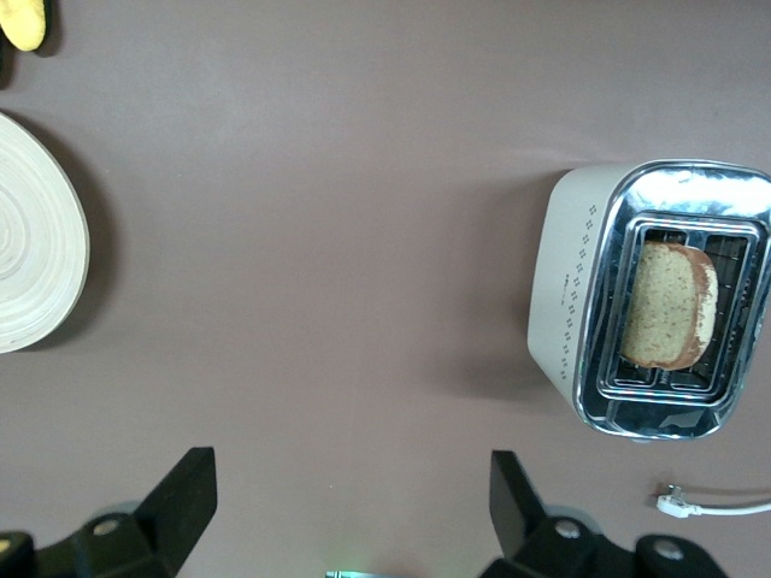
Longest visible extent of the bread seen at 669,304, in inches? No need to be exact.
About 4in.
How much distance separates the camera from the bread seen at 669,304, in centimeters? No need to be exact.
The depth is 38cm.
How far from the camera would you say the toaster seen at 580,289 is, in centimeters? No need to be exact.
42cm or so.
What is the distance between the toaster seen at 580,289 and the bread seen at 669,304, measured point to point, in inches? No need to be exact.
Just about 3in.
